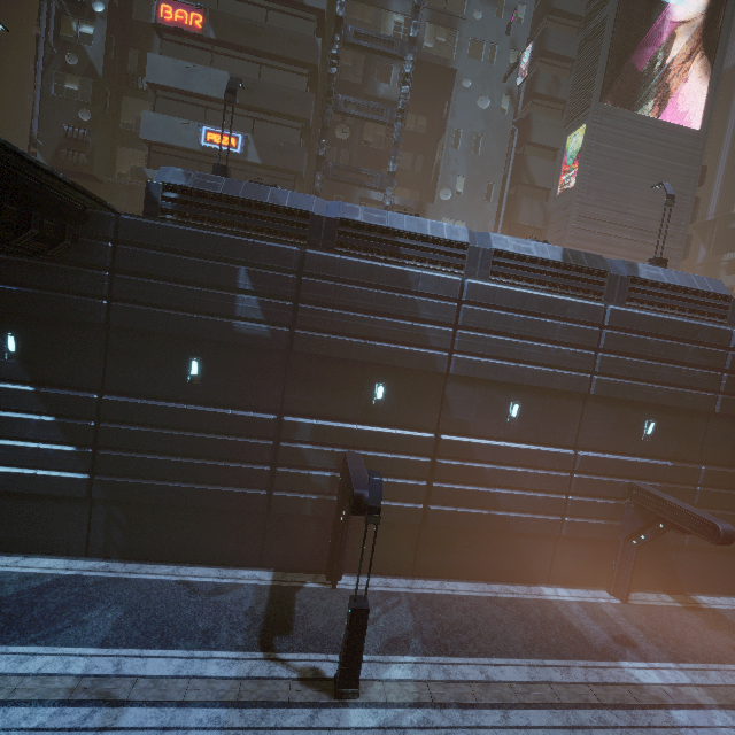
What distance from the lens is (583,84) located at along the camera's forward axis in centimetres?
2617

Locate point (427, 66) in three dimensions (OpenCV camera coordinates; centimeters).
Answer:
(413, -2065, 2517)

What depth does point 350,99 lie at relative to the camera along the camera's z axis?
22.6 m

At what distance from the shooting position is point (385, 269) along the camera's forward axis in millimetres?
13211

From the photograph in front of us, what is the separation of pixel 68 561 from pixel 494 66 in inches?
1410

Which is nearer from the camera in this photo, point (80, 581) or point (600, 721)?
point (600, 721)

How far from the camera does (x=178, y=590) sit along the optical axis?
12180 mm

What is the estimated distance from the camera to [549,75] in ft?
90.0

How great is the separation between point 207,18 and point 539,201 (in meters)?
24.3

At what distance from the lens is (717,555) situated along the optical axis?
1669 cm

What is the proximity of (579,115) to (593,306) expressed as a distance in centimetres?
2065

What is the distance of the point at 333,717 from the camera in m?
8.94

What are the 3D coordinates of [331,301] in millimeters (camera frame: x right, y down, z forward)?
(-1287, -2349, 13070)

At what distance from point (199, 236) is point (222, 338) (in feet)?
11.4

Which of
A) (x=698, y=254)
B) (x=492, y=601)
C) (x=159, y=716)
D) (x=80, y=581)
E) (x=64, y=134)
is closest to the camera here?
(x=159, y=716)

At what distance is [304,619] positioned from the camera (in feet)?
38.7

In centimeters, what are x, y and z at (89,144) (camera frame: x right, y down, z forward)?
(-1612, -1293, 2127)

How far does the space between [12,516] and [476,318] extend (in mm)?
17714

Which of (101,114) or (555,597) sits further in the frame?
(101,114)

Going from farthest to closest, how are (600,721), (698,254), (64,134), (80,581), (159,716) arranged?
1. (698,254)
2. (64,134)
3. (80,581)
4. (600,721)
5. (159,716)

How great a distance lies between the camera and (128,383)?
41.5 feet

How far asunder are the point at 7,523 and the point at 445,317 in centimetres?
1686

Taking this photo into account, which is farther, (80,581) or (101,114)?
(101,114)
